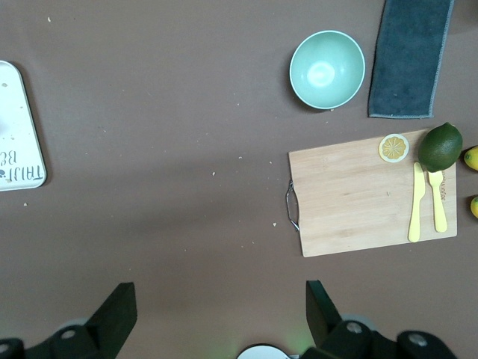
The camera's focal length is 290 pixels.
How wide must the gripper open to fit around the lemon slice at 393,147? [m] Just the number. 0.059
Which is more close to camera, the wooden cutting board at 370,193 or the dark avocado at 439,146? dark avocado
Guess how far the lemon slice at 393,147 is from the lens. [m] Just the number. 0.574
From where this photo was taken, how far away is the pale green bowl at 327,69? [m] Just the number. 0.554
